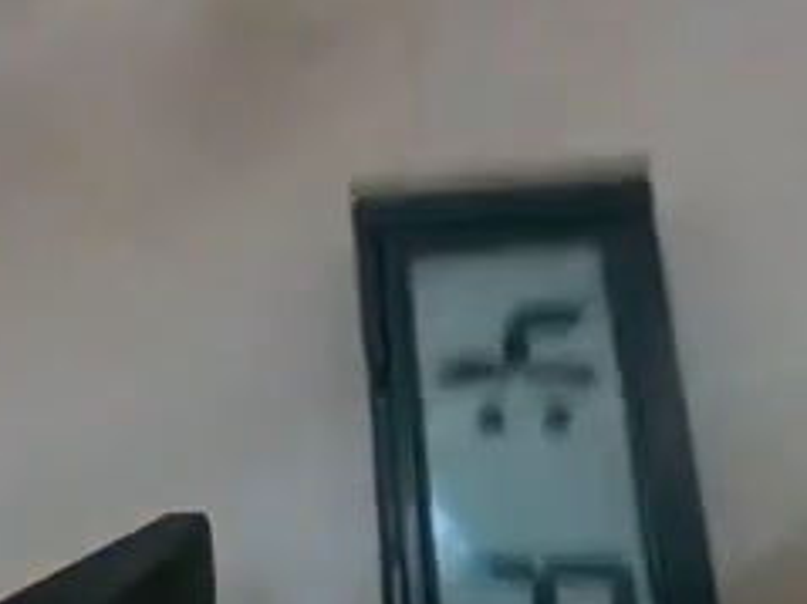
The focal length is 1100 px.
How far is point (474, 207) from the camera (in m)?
0.119
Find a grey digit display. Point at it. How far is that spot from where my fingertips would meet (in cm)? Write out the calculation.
Where the fingertips would meet: pixel (568, 558), depth ≈ 11.0 cm
Grey digit display: pixel (538, 531), depth ≈ 10.9 cm
Forward = object depth - fingertip depth = 10.9 - 11.0 = -0.1 cm
Right of the fingertips ≈ -0.3 cm
Down from the fingertips ≈ -0.3 cm
Straight-line distance = √(forward² + right² + down²) = √((-0.1)² + (-0.3)² + (-0.3)²) = 0.4 cm
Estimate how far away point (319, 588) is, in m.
0.125
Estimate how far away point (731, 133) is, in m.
0.144
